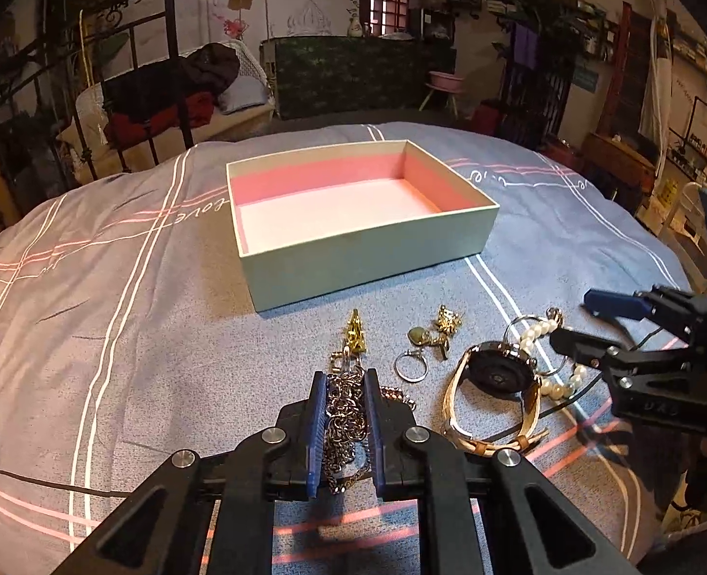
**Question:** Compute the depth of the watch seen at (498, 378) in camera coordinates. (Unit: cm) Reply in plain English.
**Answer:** Maybe 14.8 centimeters.

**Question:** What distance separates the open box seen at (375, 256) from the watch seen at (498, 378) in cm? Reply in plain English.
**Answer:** ~11.0 centimeters

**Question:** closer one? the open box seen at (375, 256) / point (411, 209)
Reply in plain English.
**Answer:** That would be the open box seen at (375, 256).

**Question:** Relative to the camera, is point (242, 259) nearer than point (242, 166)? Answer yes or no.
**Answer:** yes

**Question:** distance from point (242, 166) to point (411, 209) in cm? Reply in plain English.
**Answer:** Best guess: 17.2 centimeters.

